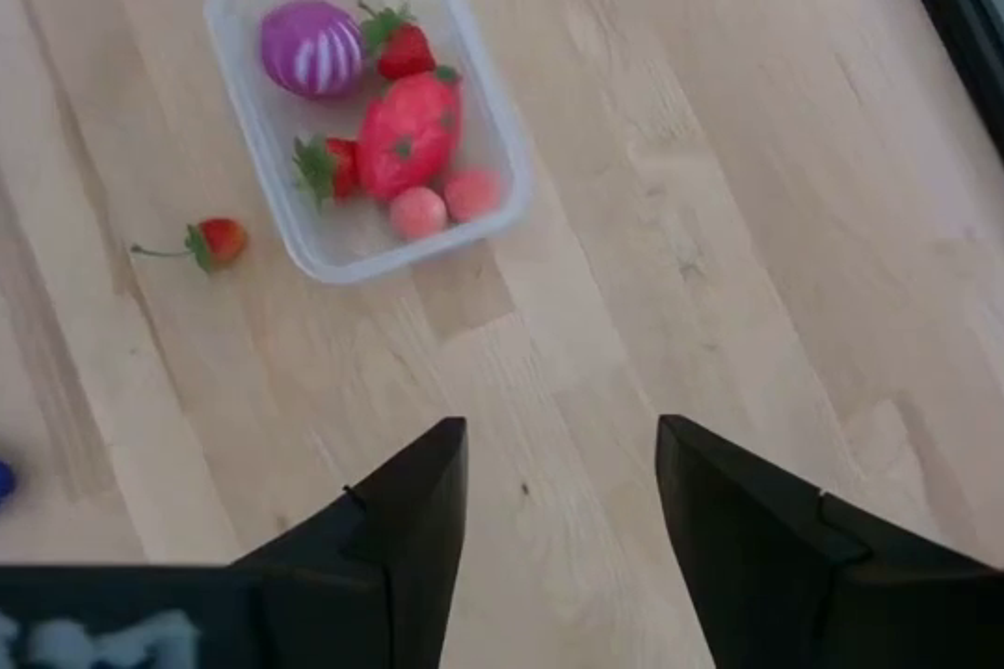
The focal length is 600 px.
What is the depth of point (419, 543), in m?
0.070
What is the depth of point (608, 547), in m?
0.322
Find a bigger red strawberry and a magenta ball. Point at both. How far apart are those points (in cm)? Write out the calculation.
Bigger red strawberry: at (408, 129), depth: about 29.4 cm
Magenta ball: at (309, 45), depth: about 29.5 cm
Gap across the image: about 6.5 cm
Depth gap = 29.5 - 29.4 = 0.1 cm
Distance = sqrt(gap across the image^2 + depth gap^2) = sqrt(6.5^2 + 0.1^2) = 6.5 cm
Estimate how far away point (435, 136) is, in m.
0.300
